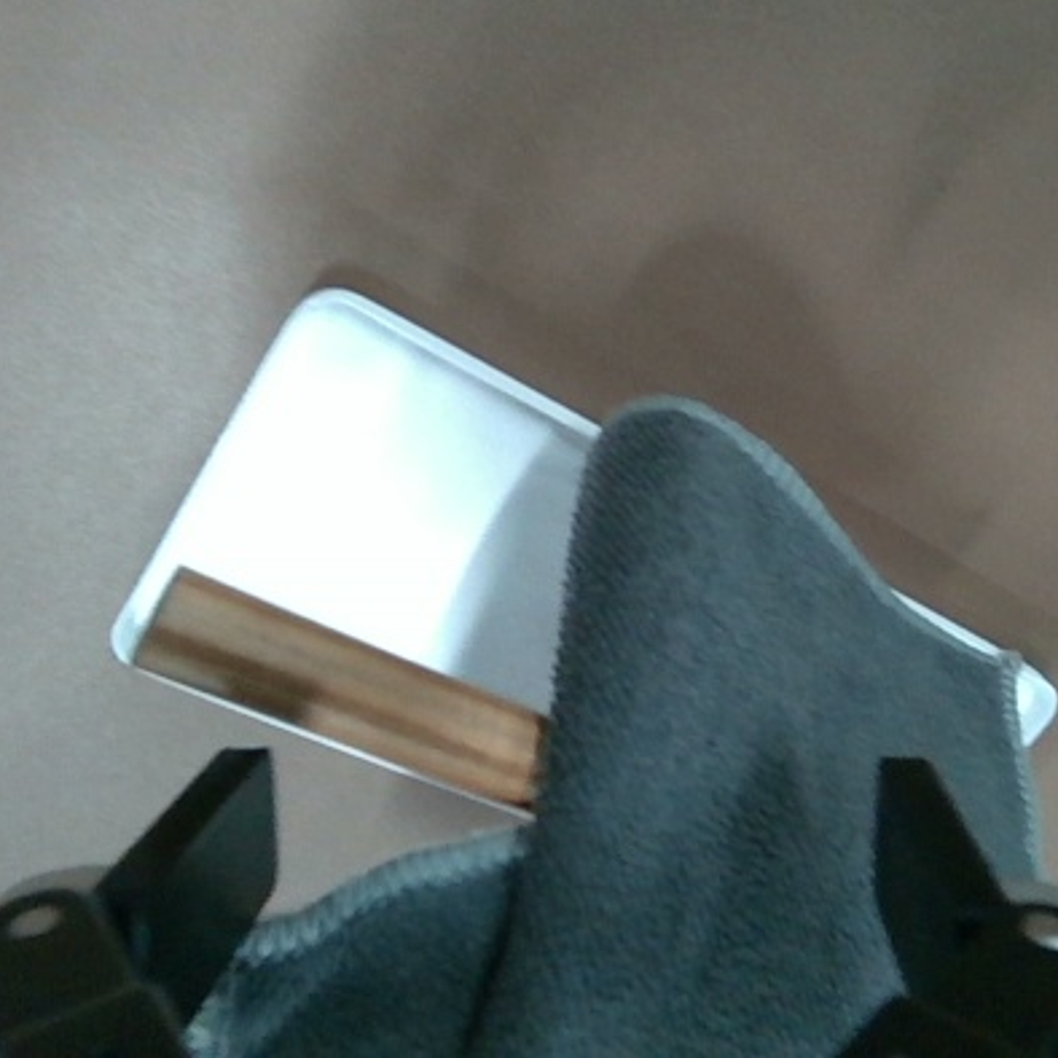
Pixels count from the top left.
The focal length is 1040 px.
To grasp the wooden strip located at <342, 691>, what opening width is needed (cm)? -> approx. 1.4 centimetres
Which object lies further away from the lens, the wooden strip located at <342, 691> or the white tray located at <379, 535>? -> the white tray
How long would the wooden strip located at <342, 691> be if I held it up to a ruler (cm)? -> approx. 6.1 centimetres
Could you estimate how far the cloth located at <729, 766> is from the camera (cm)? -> approx. 16.9 centimetres
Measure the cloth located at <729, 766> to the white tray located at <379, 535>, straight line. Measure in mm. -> approx. 112 millimetres
